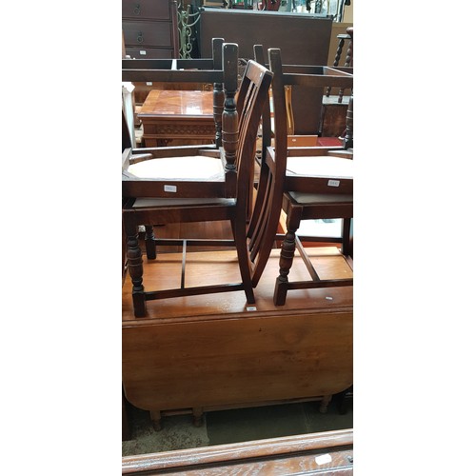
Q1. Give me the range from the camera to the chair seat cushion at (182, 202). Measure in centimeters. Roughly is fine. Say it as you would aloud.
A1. two hundred two centimetres

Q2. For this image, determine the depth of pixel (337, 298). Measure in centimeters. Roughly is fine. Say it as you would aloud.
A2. two hundred thirty centimetres

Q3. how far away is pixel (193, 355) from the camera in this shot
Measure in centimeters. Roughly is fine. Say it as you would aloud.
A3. two hundred twenty centimetres

